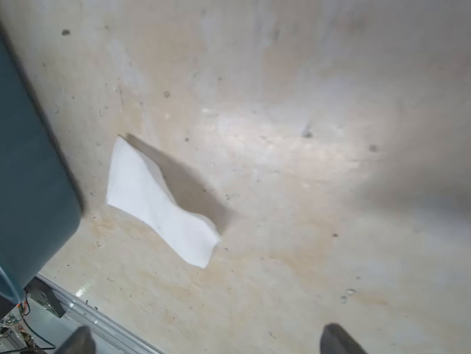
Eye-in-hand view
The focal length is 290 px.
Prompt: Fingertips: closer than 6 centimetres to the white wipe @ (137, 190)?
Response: No

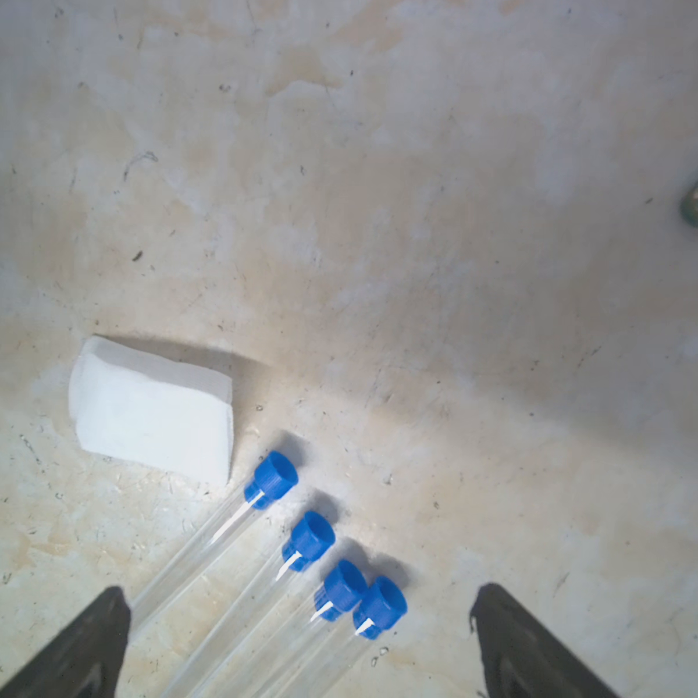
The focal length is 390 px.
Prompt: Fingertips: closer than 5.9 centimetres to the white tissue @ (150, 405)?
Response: No

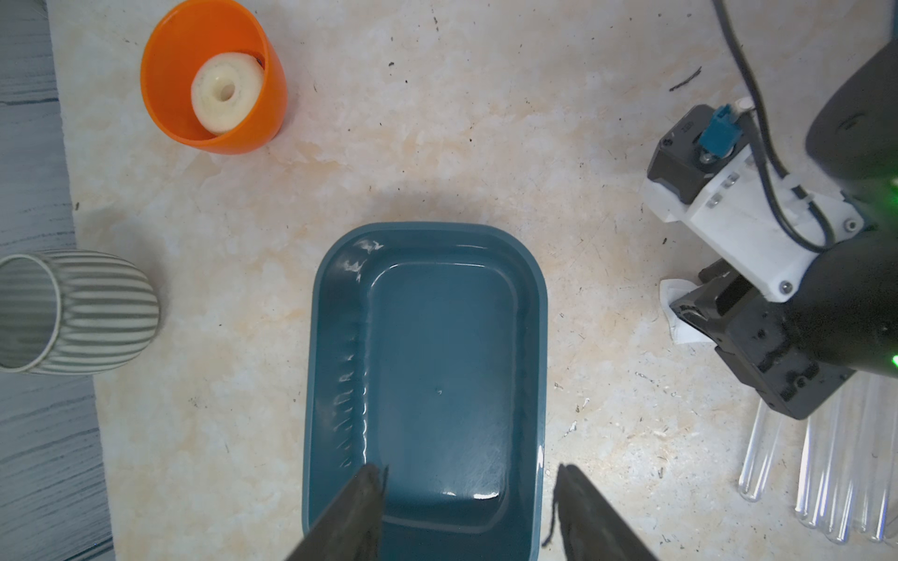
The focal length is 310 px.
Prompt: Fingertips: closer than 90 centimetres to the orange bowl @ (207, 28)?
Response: Yes

